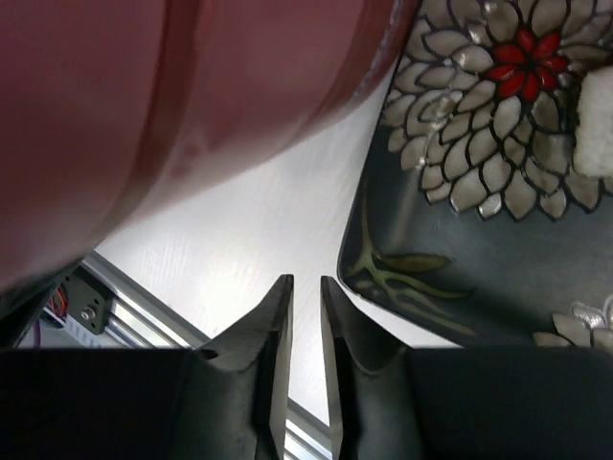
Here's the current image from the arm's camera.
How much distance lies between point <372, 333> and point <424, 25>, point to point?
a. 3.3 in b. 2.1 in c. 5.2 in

c

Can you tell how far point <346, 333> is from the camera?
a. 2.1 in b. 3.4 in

b

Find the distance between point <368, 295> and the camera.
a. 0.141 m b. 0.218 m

b

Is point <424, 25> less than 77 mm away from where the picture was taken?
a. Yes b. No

b

